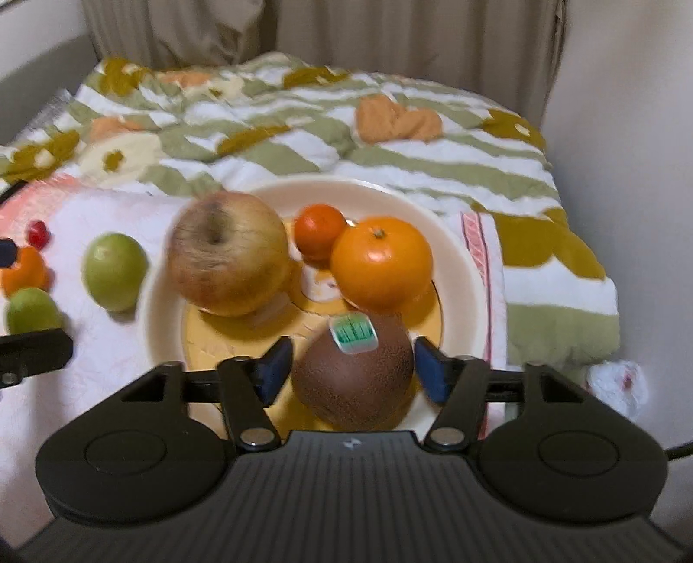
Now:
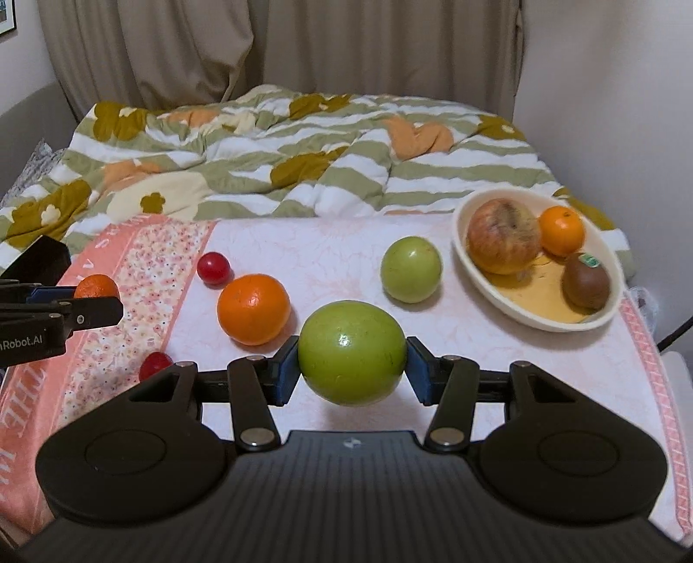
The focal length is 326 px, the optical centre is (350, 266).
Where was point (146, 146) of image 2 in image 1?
[135, 104]
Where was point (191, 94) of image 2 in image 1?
[203, 55]
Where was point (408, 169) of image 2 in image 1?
[369, 154]
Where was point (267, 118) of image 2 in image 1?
[257, 86]
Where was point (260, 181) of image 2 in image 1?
[205, 149]
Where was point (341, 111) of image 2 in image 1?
[334, 86]
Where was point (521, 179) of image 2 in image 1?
[506, 188]
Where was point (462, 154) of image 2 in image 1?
[445, 147]
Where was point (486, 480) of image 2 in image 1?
on the gripper
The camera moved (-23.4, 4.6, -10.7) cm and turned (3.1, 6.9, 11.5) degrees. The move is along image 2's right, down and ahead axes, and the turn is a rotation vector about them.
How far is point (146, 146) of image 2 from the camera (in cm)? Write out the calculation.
Same point in image 1: (135, 104)
Lens distortion: too large to triangulate
Estimated depth: about 80.7 cm
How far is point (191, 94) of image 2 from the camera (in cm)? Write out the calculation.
Same point in image 1: (203, 55)
Lens distortion: too large to triangulate
Estimated depth: about 111.0 cm
